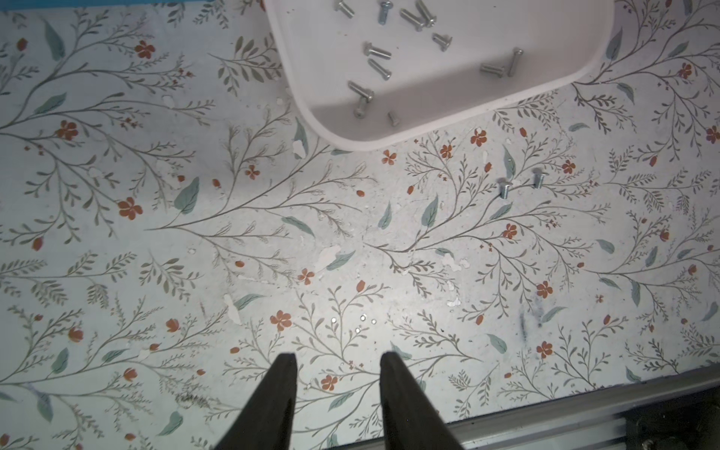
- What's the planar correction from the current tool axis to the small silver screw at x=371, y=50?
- right: 2.5 cm, up: 11.6 cm
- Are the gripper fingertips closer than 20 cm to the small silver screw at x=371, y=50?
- nope
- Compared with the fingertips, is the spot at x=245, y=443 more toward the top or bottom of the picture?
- bottom
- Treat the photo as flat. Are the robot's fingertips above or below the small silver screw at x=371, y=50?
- below
